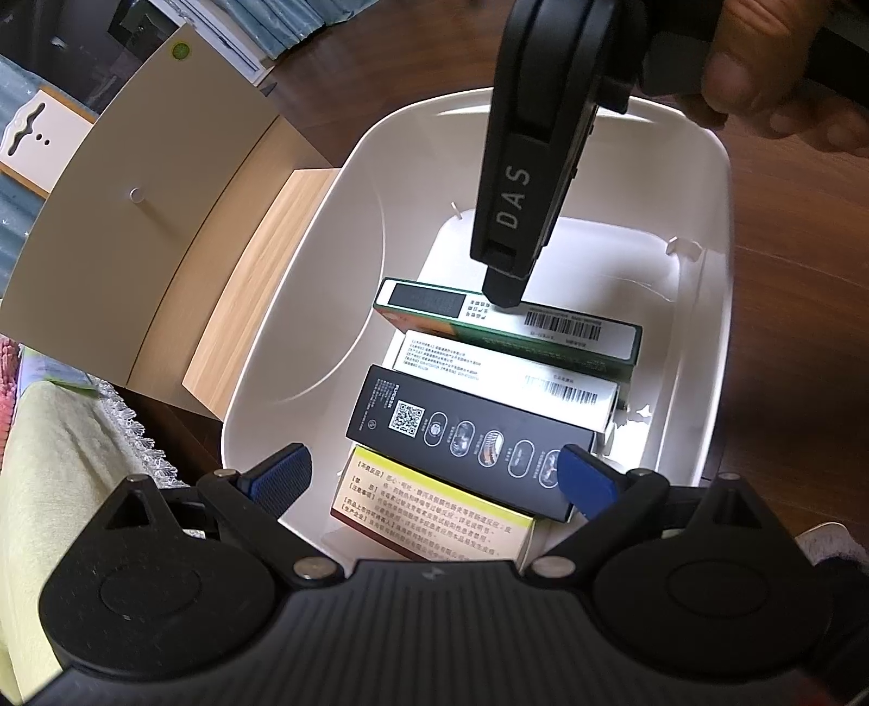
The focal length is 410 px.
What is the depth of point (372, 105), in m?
0.914
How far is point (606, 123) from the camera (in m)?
0.195
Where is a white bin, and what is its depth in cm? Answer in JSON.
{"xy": [653, 177], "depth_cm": 21.4}
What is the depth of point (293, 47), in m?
1.576
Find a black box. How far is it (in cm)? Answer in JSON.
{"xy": [499, 452], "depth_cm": 18.1}
